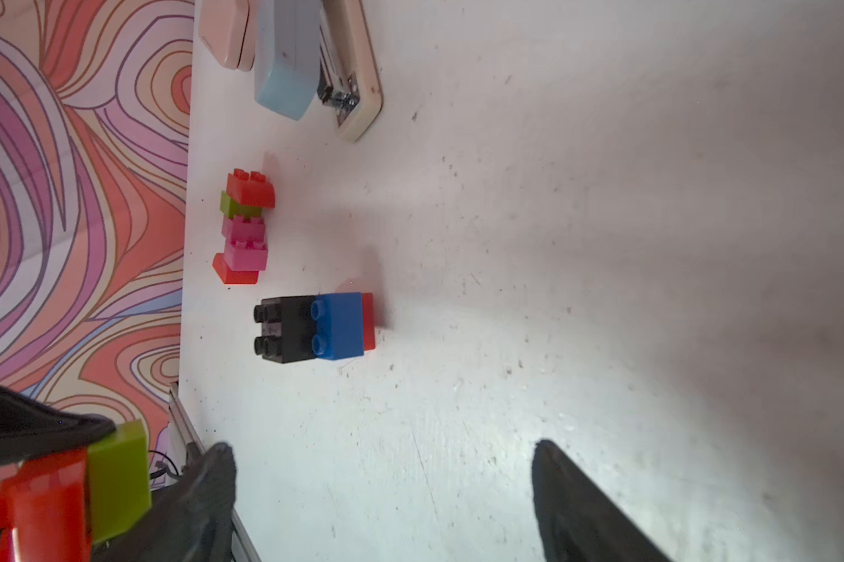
Query: To make space for a caption beside the lime green brick at (118, 475), away from the blue brick at (338, 308), should the image be padded on the right or left edge? Answer in JSON.
Result: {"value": "left"}
Query: If the photo were cut vertically halfway between the lime green brick at (118, 475) and the blue brick at (338, 308), would the blue brick at (338, 308) be on the right or left piece? Answer in JSON.
Result: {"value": "right"}
